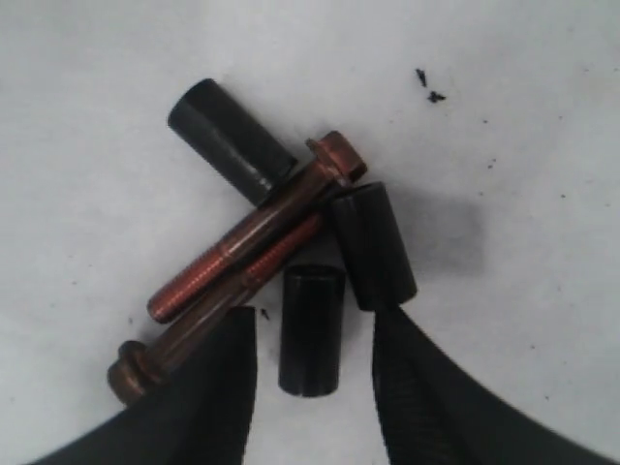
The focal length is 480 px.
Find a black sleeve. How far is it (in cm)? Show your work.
Pixel: (312, 325)
Endpoints: (308, 396), (315, 265)
Apparent span = sqrt((315 - 308)^2 + (396 - 265)^2) = 131 px
True span: about 3.6 cm
Distance from the camera = focal length * true span / apparent span = 480 * 3.6 / 131 = 13.2 cm
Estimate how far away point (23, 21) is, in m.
0.134
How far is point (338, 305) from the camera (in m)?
0.133
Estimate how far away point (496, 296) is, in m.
0.149
